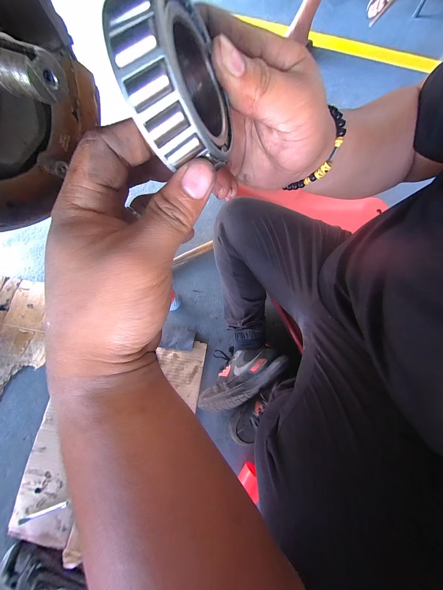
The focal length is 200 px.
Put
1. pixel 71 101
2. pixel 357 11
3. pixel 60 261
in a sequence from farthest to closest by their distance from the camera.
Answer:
pixel 357 11, pixel 71 101, pixel 60 261

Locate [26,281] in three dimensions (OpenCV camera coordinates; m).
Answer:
(-0.715, -0.051, 0.722)

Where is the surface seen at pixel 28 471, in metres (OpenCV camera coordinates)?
(-0.532, 0.488, 0.544)

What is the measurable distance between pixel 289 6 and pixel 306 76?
1.86 meters

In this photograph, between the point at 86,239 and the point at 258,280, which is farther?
the point at 258,280

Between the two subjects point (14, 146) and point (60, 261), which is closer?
point (60, 261)

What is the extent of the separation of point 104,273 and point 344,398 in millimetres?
283

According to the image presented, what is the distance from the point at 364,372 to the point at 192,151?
12.25 inches

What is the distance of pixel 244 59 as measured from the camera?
0.10m

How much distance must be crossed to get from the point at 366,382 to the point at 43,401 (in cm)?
84.6

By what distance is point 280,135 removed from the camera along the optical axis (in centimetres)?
13.3

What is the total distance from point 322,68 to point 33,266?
156.0cm

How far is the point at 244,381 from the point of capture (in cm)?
52.6

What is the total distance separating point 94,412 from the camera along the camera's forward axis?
90 millimetres

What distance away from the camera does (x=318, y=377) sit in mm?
274

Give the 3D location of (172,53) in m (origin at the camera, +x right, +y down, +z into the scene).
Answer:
(-0.017, -0.085, 0.069)

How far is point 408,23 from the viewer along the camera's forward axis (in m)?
1.03

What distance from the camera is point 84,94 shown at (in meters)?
0.25

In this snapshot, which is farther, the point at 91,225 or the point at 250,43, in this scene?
the point at 250,43

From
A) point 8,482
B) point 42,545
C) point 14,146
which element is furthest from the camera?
point 8,482

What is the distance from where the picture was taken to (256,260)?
0.49 m

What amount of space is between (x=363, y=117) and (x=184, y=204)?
0.24 m

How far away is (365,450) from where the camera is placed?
0.19 metres
